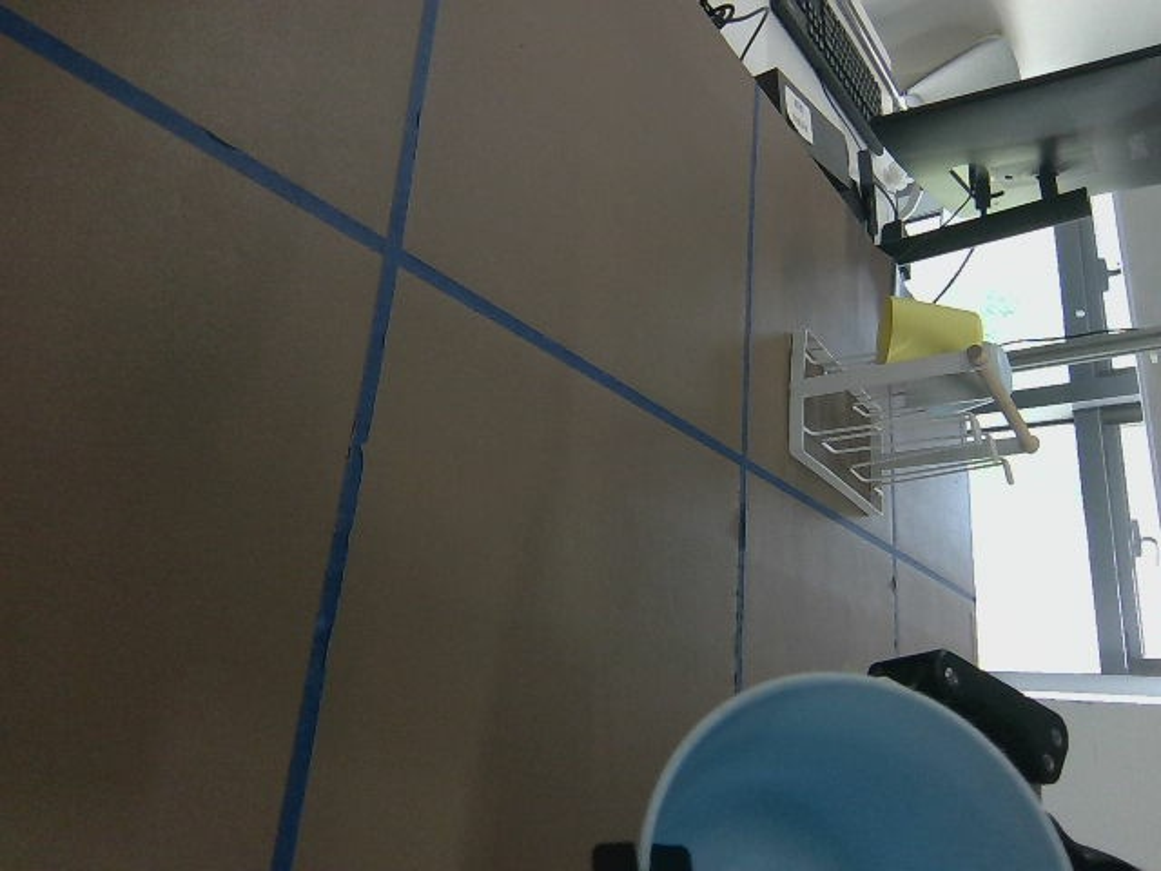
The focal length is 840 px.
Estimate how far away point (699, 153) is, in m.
0.723
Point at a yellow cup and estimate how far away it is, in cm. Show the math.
Position in the image: (917, 327)
Edges: (929, 303), (929, 354)
Apparent size = 354 - 303 = 51 px
Actual size ≈ 4.9 cm
Distance = focal length · actual size / apparent size = 840 · 4.9 / 51 = 80.7 cm
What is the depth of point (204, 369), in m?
0.338
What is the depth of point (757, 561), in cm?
71.9
